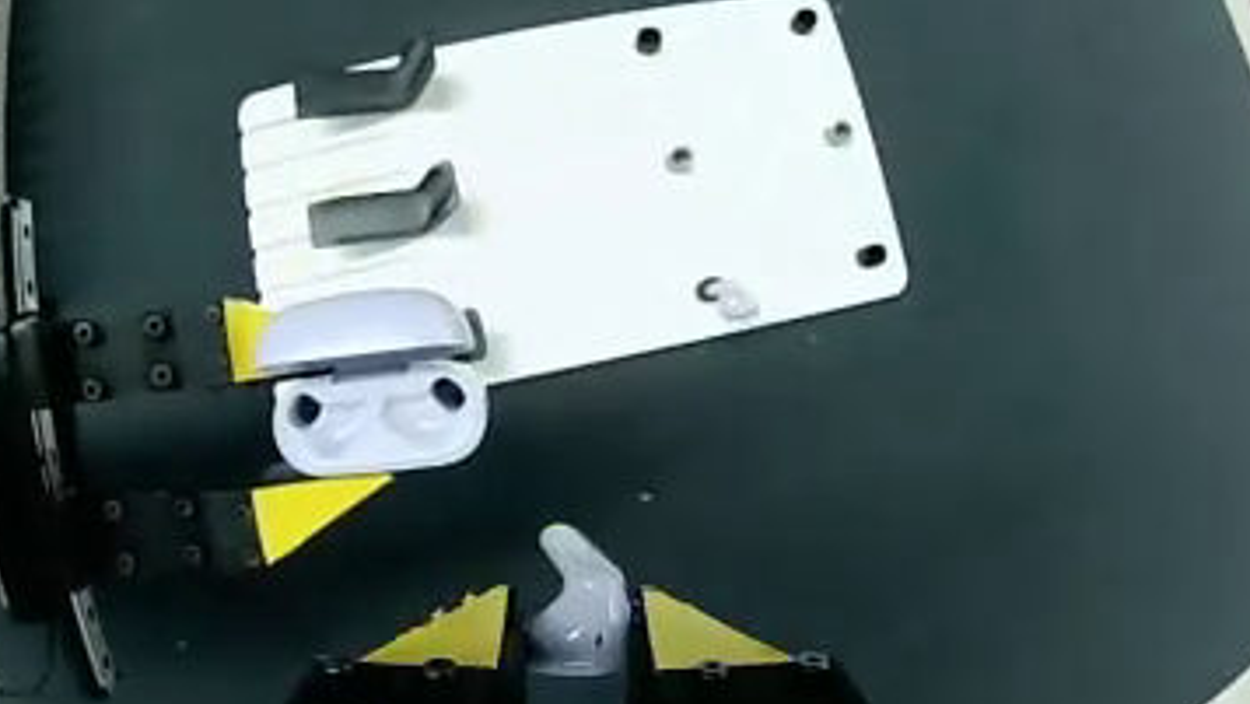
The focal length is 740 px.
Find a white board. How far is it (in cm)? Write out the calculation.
Location: (653, 155)
Edges: (530, 31), (602, 364)
Size in the image = √((602 - 530)² + (364 - 31)²) = 341 px
Physical size ≈ 16.0 cm
Depth = focal length · physical size / size in the image = 740 · 16.0 / 341 = 34.7 cm
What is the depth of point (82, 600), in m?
0.16
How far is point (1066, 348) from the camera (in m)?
0.34
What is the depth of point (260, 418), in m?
0.32
